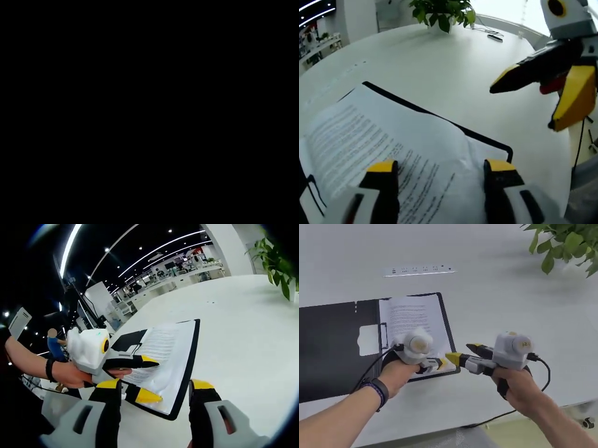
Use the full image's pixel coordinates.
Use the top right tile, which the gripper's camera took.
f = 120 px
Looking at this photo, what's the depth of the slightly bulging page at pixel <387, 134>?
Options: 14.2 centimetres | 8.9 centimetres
14.2 centimetres
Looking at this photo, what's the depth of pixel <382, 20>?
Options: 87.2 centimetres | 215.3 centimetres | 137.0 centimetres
215.3 centimetres
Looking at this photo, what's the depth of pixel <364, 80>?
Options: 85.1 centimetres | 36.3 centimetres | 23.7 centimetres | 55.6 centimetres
23.7 centimetres
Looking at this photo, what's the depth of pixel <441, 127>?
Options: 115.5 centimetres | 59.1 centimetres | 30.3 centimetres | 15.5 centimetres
15.5 centimetres
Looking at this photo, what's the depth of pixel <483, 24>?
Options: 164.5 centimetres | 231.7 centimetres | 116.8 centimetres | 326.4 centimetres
164.5 centimetres
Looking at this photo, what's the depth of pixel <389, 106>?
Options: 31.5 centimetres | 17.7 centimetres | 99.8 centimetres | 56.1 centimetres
17.7 centimetres
